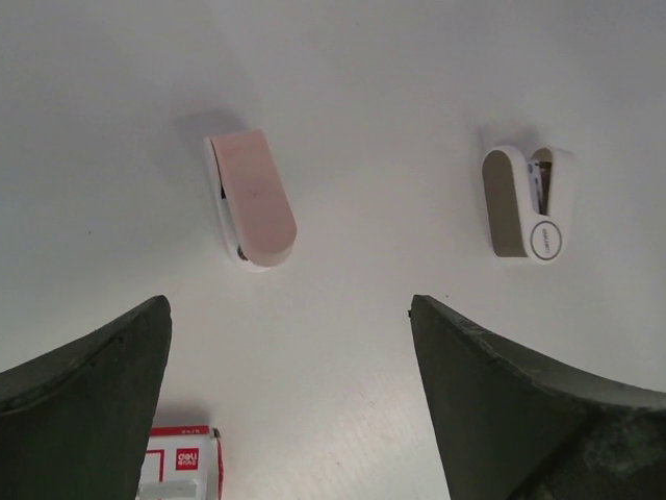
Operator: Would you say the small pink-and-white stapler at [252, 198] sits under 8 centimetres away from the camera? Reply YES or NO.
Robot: NO.
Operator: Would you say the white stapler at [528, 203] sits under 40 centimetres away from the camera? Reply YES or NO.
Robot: YES.
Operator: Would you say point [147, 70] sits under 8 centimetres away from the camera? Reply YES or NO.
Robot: NO.
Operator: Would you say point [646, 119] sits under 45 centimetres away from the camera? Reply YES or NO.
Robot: YES.
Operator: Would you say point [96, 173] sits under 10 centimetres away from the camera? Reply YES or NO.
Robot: NO.
